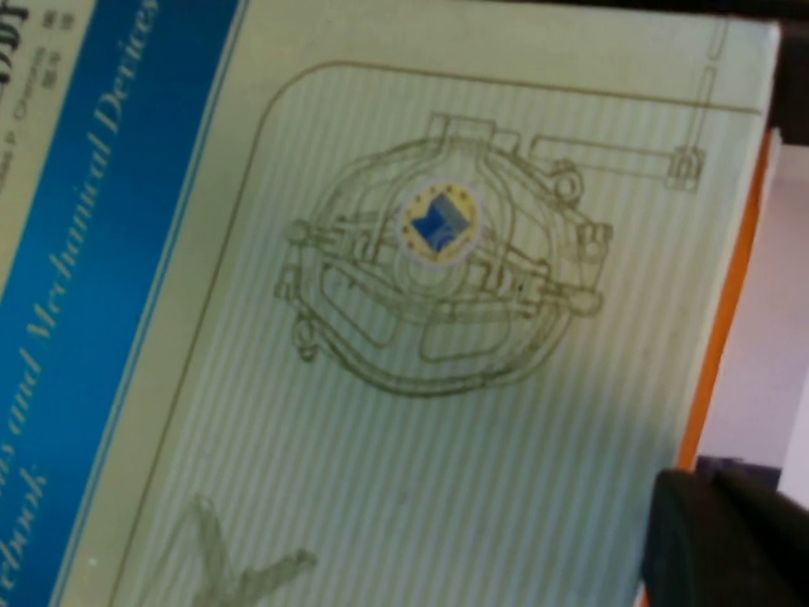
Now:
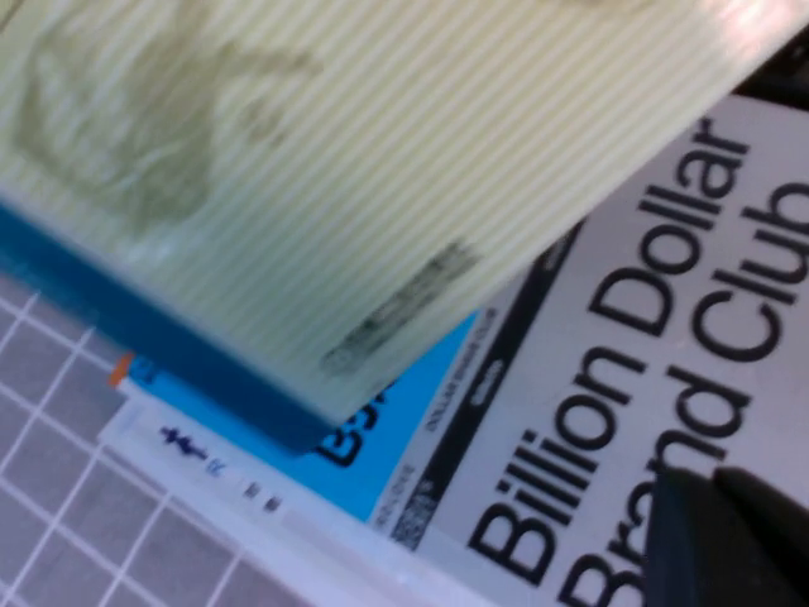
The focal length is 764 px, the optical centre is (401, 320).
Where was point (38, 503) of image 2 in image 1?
out of view
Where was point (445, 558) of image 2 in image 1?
out of view
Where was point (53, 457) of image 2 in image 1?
out of view
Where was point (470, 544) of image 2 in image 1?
out of view
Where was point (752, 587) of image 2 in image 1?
on the gripper
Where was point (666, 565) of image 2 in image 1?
on the gripper
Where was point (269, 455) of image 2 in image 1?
out of view
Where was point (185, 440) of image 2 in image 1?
out of view
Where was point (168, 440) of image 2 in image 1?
out of view
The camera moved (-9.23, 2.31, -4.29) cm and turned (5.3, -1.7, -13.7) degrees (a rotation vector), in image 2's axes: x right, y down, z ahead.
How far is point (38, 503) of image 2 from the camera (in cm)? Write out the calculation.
Match in image 1: out of view, so can't triangulate
Depth ≈ 38.3 cm
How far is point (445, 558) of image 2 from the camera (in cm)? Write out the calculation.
Match in image 1: out of view, so can't triangulate
Depth ≈ 21.9 cm
